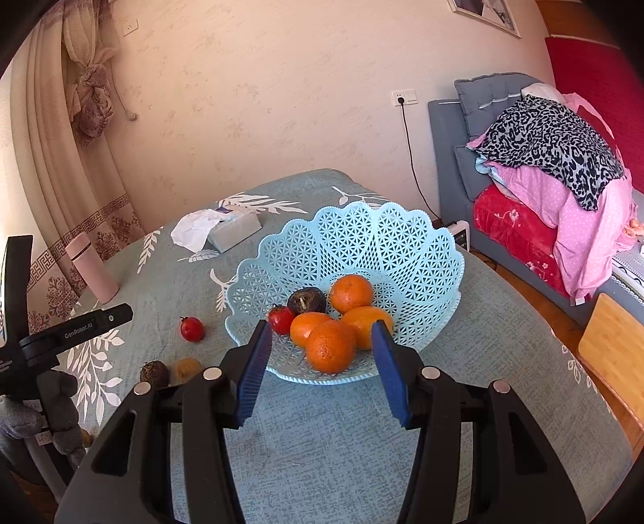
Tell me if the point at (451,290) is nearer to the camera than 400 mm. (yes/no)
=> yes
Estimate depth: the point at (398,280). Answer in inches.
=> 9.9 in
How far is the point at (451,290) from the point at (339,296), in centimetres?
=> 9.6 cm
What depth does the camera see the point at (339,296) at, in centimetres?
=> 21.8 cm
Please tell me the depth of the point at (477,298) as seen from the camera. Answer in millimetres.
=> 198 mm
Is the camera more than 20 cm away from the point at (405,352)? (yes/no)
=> no
